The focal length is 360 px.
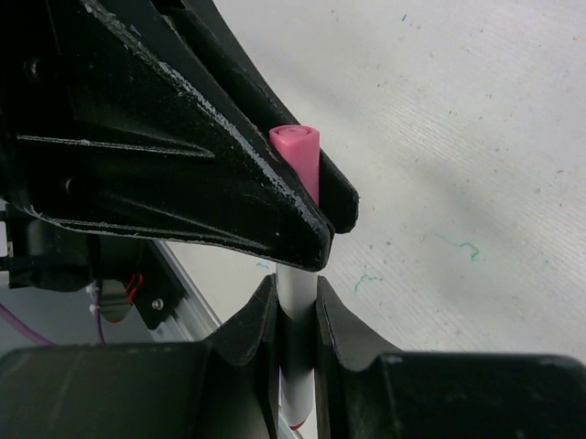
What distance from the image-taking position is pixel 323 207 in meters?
0.097

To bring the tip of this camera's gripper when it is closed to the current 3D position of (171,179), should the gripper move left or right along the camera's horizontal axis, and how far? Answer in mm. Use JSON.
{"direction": "left", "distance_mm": 31}

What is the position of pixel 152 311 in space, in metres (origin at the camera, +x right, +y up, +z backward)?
(-0.178, -0.104, -0.432)

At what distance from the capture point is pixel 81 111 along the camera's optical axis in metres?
0.093

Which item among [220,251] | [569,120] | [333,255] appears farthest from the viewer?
[220,251]

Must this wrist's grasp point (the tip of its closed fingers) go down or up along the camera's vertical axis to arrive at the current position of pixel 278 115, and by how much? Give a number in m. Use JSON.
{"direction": "up", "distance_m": 0.045}

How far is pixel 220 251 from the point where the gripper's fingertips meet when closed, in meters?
0.270

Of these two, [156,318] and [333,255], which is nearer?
[333,255]

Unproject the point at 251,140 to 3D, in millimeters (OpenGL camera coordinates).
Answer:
(-11, 19, -79)

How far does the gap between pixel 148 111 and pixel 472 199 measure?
0.849ft

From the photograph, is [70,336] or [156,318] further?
[70,336]

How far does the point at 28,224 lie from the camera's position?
1.105ft

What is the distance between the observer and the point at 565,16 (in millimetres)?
260

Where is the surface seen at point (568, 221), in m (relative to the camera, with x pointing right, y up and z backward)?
(0.187, 0.002, -0.248)

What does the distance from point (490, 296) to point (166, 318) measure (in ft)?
1.131

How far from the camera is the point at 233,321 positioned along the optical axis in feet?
0.316

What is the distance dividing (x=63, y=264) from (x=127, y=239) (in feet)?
0.299

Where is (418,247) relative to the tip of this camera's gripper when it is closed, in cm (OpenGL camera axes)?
(9.9, 0.0, -14.7)

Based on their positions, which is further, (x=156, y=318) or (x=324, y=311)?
(x=156, y=318)

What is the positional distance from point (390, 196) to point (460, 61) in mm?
124

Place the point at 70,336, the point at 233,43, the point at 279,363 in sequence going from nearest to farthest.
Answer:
the point at 233,43, the point at 279,363, the point at 70,336

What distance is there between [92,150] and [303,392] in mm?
103

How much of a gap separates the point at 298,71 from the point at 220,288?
0.247m

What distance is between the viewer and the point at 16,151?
8.6 cm

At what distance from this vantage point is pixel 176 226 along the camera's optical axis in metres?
0.095

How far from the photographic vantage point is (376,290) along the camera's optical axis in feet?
1.020

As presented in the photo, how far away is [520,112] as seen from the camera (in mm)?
269
